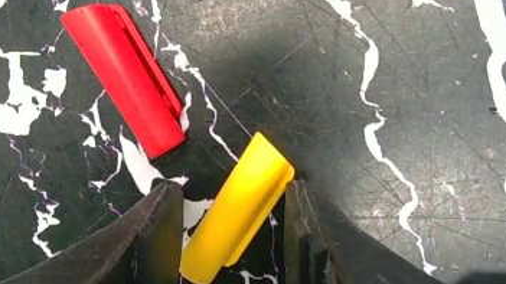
Which direction in the image, down or up, should the red cap seen at 104,32 be moved toward the yellow cap seen at 260,176?

down

To bring the red cap seen at 104,32 to the yellow cap seen at 260,176, should the robot move it toward the left or the right side of the image?

right

Does the width of the red cap seen at 104,32 fall short of 0.025 metres? Write 1 for yes and 0 for no.

1

